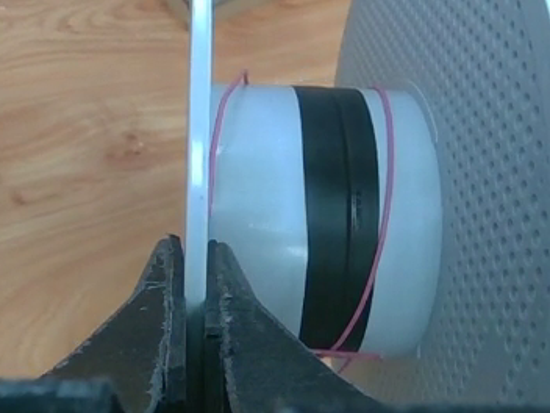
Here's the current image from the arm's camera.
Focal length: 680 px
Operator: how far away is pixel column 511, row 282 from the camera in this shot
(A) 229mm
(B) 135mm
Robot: B
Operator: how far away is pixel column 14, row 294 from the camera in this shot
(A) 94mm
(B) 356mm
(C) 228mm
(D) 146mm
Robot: B
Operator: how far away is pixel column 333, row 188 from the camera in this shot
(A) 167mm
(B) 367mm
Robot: A
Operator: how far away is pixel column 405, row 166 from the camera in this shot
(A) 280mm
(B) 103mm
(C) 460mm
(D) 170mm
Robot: D
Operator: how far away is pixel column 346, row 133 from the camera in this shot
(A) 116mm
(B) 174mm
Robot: B
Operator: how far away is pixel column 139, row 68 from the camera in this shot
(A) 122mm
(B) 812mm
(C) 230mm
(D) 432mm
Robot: D
